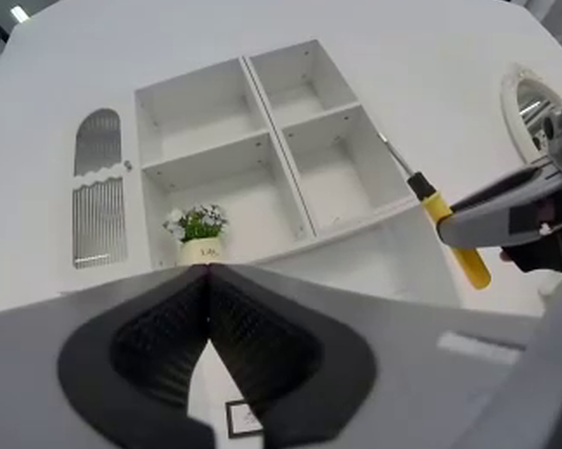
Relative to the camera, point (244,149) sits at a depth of 0.75 metres.
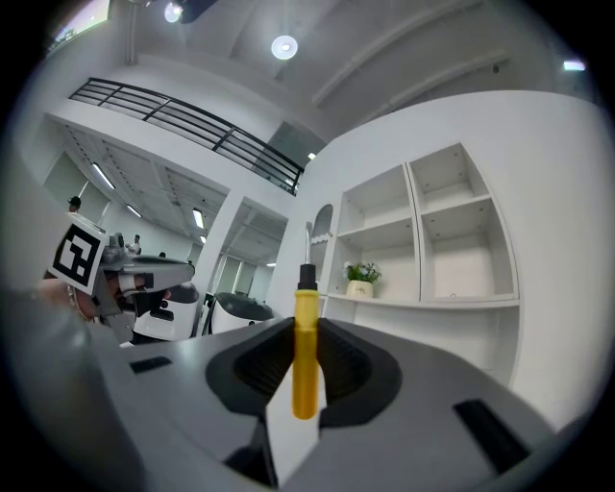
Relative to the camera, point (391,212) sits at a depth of 0.82 metres.
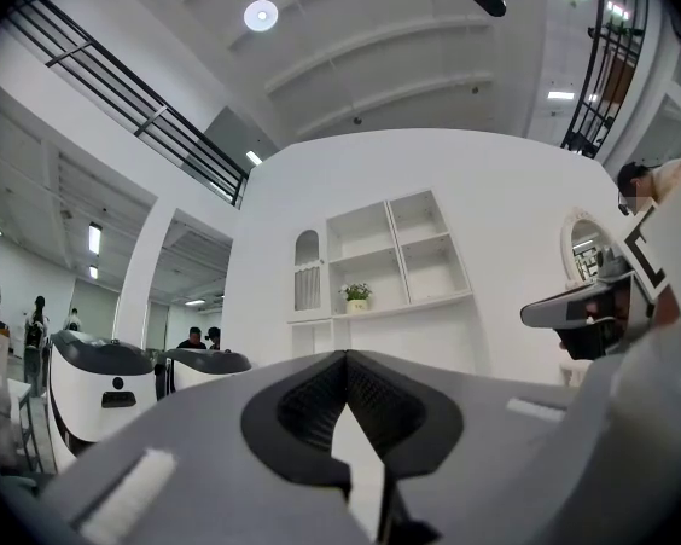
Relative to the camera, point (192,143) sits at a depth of 1.75 metres.
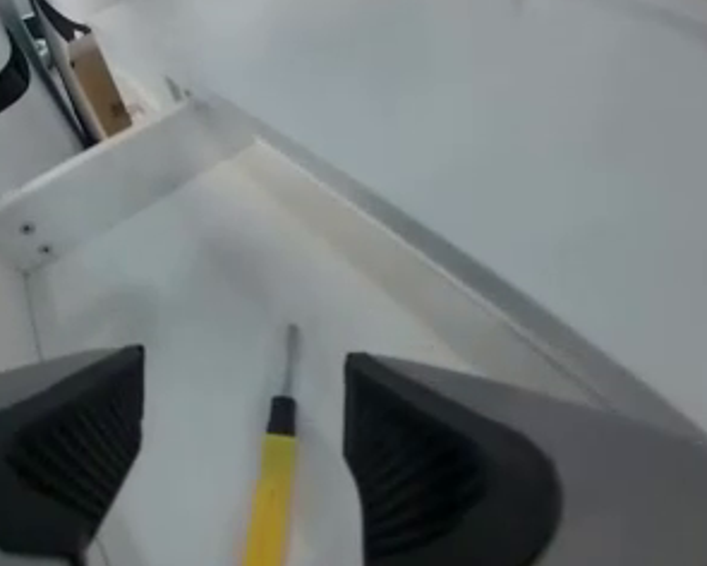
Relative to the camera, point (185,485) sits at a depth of 0.20 metres.
